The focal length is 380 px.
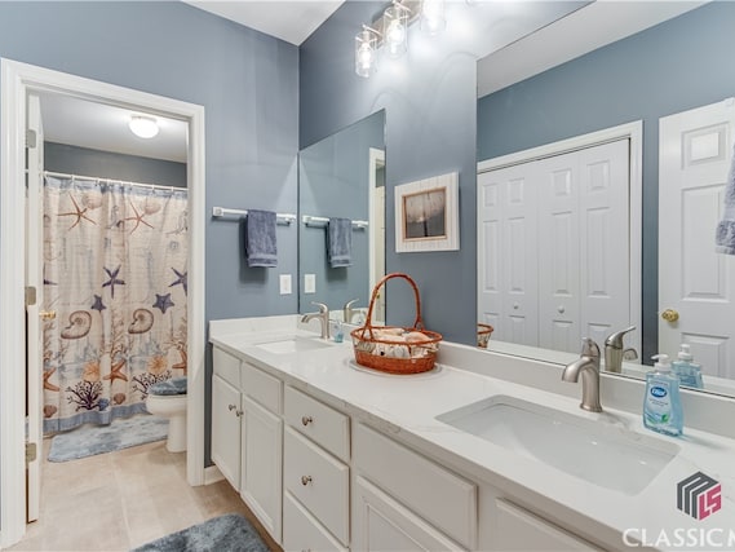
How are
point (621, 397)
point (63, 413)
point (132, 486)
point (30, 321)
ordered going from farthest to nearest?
point (63, 413)
point (132, 486)
point (30, 321)
point (621, 397)

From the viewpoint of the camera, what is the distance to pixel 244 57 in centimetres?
227

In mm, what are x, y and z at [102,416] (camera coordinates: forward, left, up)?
(2982, 2068, -1099)

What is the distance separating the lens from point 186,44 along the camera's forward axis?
209 cm

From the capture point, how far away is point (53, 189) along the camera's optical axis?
9.64 feet

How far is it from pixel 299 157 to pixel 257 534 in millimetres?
2086

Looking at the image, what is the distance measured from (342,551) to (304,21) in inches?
101

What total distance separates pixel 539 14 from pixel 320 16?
1425 mm

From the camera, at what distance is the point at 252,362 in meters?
1.66

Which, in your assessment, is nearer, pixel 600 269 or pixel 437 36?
pixel 600 269

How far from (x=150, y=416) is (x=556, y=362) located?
327cm

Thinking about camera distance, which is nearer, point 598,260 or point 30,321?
point 598,260

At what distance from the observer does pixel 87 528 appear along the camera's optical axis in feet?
5.81

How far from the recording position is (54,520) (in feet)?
5.95

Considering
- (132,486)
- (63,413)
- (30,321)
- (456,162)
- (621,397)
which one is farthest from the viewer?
(63,413)

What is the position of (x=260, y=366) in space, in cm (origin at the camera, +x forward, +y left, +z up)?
(159, 45, -38)

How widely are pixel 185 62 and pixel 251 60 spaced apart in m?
0.38

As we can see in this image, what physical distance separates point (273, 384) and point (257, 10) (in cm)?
202

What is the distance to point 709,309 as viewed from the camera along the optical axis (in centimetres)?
90

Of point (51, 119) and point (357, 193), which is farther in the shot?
point (51, 119)

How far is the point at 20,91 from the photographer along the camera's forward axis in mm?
1660

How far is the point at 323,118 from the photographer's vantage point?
7.39 ft

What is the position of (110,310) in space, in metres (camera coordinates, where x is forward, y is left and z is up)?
(3.15, 2.12, -0.29)
